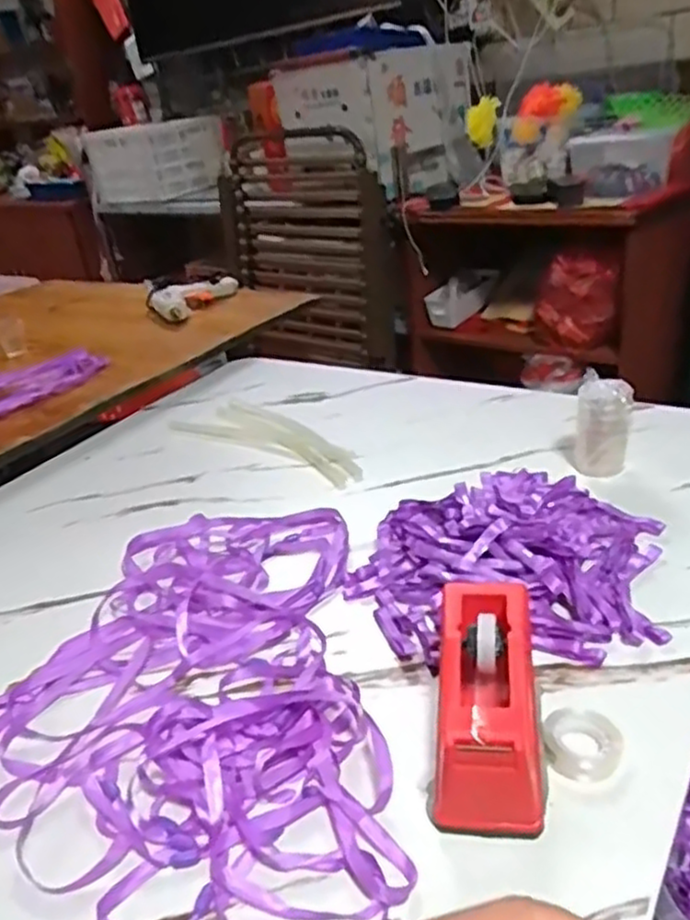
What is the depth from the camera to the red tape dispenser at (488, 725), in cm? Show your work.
Edges: (502, 582), (487, 836)
Physical size parallel to the image plane ≈ 16.1 cm
Size in the image = √((502 − 487)² + (836 − 582)²) = 254 px
Focal length ≈ 720 px
Depth = focal length × physical size ÷ size in the image = 720 × 16.1 ÷ 254 = 45.6 cm
